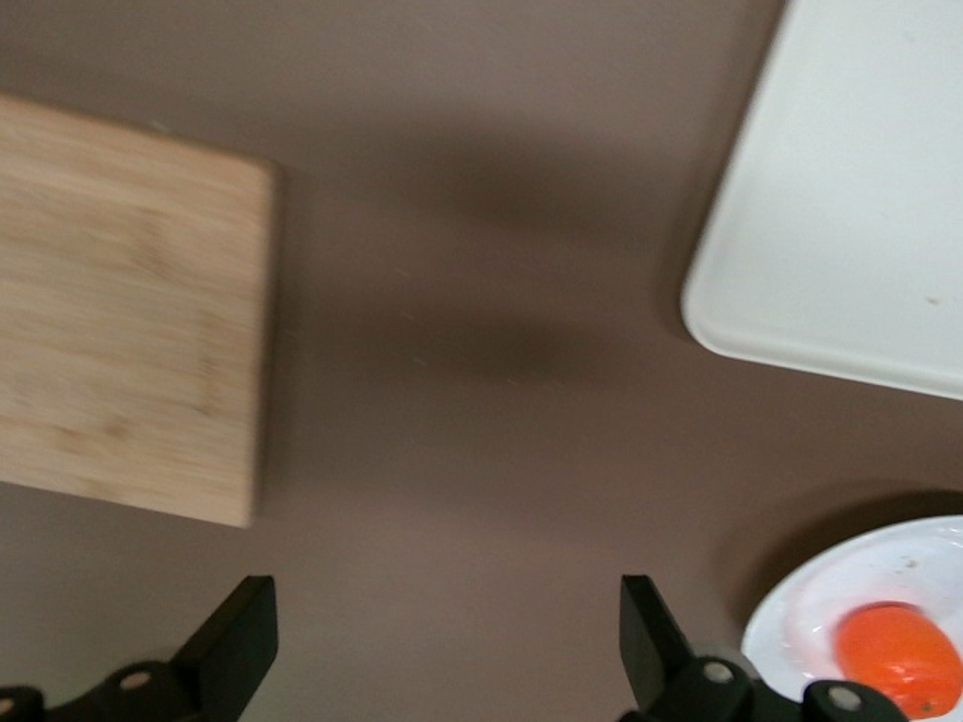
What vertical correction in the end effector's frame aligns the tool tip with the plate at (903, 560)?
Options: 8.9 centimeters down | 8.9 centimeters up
8.9 centimeters down

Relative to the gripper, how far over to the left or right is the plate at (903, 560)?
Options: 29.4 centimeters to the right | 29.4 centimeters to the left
29.4 centimeters to the right

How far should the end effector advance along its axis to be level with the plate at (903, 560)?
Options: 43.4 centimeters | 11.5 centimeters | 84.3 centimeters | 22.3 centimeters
22.3 centimeters

